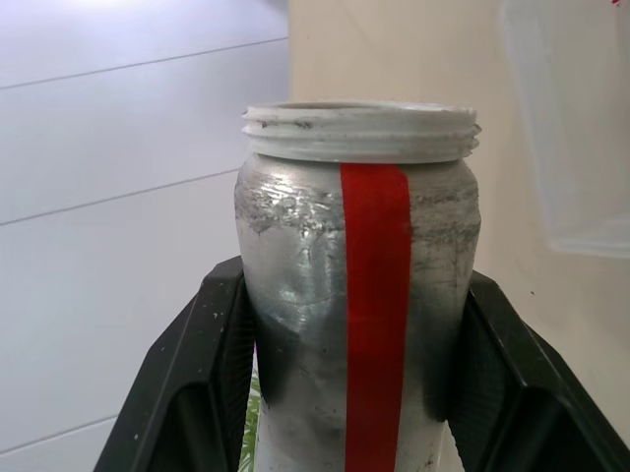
> Please report the distance between the lens and pixel (399, 158).
A) 0.061 m B) 0.030 m
A
> How far from the camera would you say pixel (344, 161) is?
A) 0.041 m B) 0.092 m C) 0.062 m
C
> From this vantage point, how far off is the jar seen at (359, 286)?
A) 0.061 m B) 0.104 m C) 0.036 m
A
> Quick one: depth of pixel (374, 293)?
A) 0.061 m B) 0.086 m
A
> What's the depth of pixel (502, 335) in this frame?
A) 0.042 m B) 0.064 m
B
